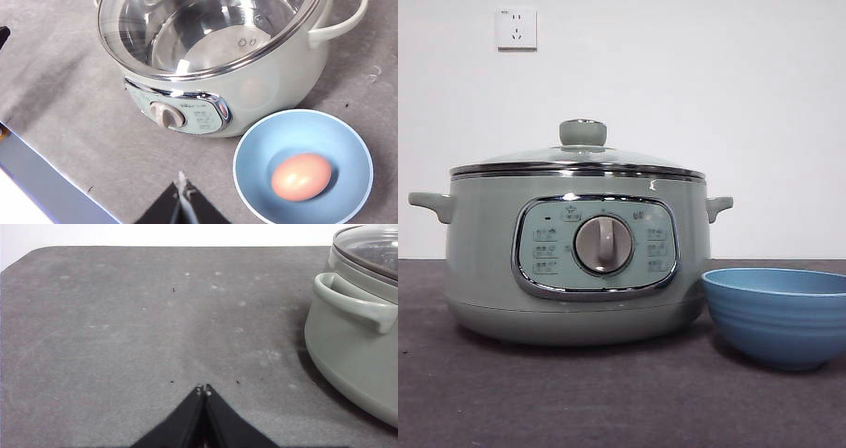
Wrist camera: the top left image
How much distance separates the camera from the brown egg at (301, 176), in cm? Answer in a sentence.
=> The brown egg at (301, 176) appears at a camera distance of 31.2cm.
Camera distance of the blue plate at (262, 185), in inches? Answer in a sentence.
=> The range from the camera to the blue plate at (262, 185) is 13.5in.
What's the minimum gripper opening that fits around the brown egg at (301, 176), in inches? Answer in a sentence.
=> A grasp on the brown egg at (301, 176) requires a jaw opening of about 2.3in.
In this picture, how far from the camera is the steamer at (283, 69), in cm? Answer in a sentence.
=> From the lens, the steamer at (283, 69) is about 30.0cm away.
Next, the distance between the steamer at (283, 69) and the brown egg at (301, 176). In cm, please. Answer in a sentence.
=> The brown egg at (301, 176) lies at a distance from the steamer at (283, 69) of about 10.3cm.
